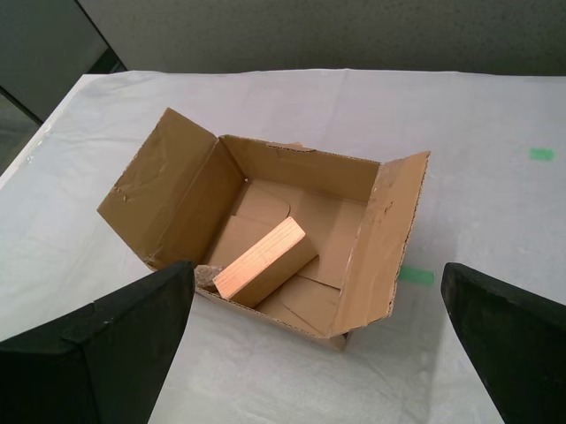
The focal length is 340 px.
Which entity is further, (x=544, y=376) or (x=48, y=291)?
(x=48, y=291)

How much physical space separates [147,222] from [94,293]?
21.3cm

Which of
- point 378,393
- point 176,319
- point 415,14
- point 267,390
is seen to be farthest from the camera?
point 415,14

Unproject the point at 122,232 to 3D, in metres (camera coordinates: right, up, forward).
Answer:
(-0.183, -0.020, 0.377)

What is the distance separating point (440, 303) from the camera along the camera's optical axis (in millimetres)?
396

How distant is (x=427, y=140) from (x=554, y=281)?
247mm

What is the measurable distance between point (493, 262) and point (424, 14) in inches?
19.80

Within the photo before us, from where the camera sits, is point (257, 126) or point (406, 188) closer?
point (406, 188)

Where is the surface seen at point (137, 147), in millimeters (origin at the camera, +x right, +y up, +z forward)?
(-296, 131, 669)

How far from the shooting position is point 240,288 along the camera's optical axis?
15.58 inches

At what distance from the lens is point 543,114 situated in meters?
0.492

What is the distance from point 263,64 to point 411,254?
2.092 feet

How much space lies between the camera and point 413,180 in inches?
12.45

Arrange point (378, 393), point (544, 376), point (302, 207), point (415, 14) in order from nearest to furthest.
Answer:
point (544, 376)
point (378, 393)
point (302, 207)
point (415, 14)

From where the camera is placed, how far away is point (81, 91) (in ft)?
2.731

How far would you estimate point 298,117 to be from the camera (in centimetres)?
60.5

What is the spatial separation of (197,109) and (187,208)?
12.66 inches

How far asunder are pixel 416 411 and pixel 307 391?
115 millimetres

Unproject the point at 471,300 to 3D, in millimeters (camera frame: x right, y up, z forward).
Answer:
(49, -23, 91)

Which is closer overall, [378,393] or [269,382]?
[378,393]

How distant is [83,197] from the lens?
0.637m

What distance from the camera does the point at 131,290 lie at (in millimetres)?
82

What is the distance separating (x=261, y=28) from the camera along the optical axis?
775mm
